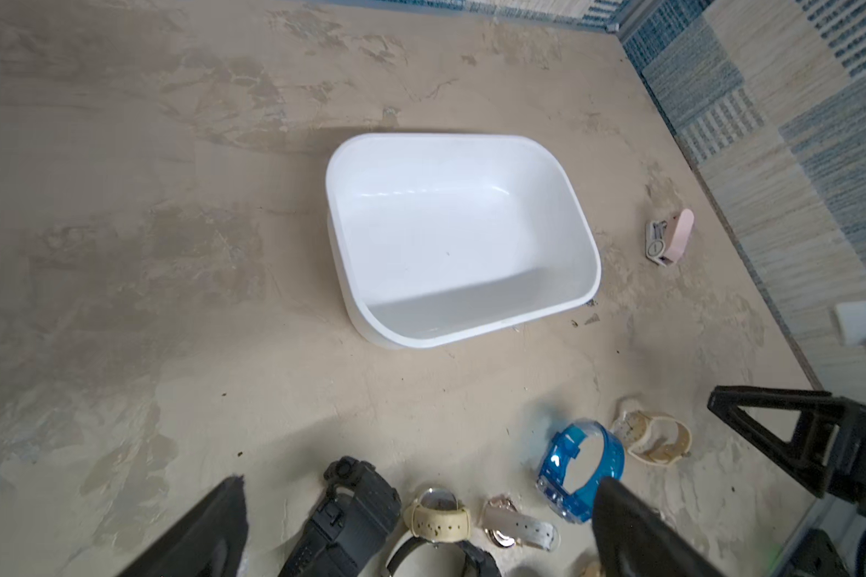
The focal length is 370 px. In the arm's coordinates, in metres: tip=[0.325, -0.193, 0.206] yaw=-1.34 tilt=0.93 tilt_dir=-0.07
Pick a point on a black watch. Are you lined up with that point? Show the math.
Black watch: at (349, 524)
Going straight down, the gripper lands at: (326, 468)
Error right in the image ≈ 0.009 m
Error up in the image ≈ -0.025 m
Image right, in the arm's axes = (cos(yaw), sin(yaw)) = (cos(-1.34), sin(-1.34)) = (0.229, -0.973)
Image up, in the arm's axes = (-sin(yaw), cos(yaw)) = (0.973, 0.229)
Move = error right * image right + error up * image up = 0.009 * (0.229, -0.973) + (-0.025) * (0.973, 0.229) = (-0.022, -0.014) m
New position = tip + move = (0.325, -0.193) + (-0.022, -0.014) = (0.303, -0.207) m
Length of the move = sqrt((-0.022)^2 + (-0.014)^2) = 0.026 m
Lined up (within 0.02 m)? 0.026 >= 0.02, so no
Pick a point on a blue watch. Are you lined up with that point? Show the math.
Blue watch: at (572, 504)
Going straight down, the gripper lands at: (326, 468)
Error right in the image ≈ 0.182 m
Error up in the image ≈ -0.025 m
Image right, in the arm's axes = (cos(yaw), sin(yaw)) = (cos(-1.34), sin(-1.34)) = (0.229, -0.973)
Image up, in the arm's axes = (-sin(yaw), cos(yaw)) = (0.973, 0.229)
Move = error right * image right + error up * image up = 0.182 * (0.229, -0.973) + (-0.025) * (0.973, 0.229) = (0.017, -0.183) m
New position = tip + move = (0.325, -0.193) + (0.017, -0.183) = (0.342, -0.376) m
Length of the move = sqrt(0.017^2 + (-0.183)^2) = 0.184 m
Lined up (within 0.02 m)? 0.184 >= 0.02, so no
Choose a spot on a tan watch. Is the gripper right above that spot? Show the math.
Tan watch: at (437, 518)
Going straight down, the gripper lands at: (326, 468)
Error right in the image ≈ 0.068 m
Error up in the image ≈ -0.027 m
Image right, in the arm's axes = (cos(yaw), sin(yaw)) = (cos(-1.34), sin(-1.34)) = (0.229, -0.973)
Image up, in the arm's axes = (-sin(yaw), cos(yaw)) = (0.973, 0.229)
Move = error right * image right + error up * image up = 0.068 * (0.229, -0.973) + (-0.027) * (0.973, 0.229) = (-0.011, -0.072) m
New position = tip + move = (0.325, -0.193) + (-0.011, -0.072) = (0.314, -0.265) m
Length of the move = sqrt((-0.011)^2 + (-0.072)^2) = 0.073 m
Lined up (within 0.02 m)? 0.073 >= 0.02, so no
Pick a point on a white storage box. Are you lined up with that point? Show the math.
White storage box: at (463, 244)
Going straight down, the gripper lands at: (326, 468)
Error right in the image ≈ 0.116 m
Error up in the image ≈ 0.185 m
Image right, in the arm's axes = (cos(yaw), sin(yaw)) = (cos(-1.34), sin(-1.34)) = (0.229, -0.973)
Image up, in the arm's axes = (-sin(yaw), cos(yaw)) = (0.973, 0.229)
Move = error right * image right + error up * image up = 0.116 * (0.229, -0.973) + 0.185 * (0.973, 0.229) = (0.207, -0.071) m
New position = tip + move = (0.325, -0.193) + (0.207, -0.071) = (0.532, -0.264) m
Length of the move = sqrt(0.207^2 + (-0.071)^2) = 0.219 m
Lined up (within 0.02 m)? 0.219 >= 0.02, so no
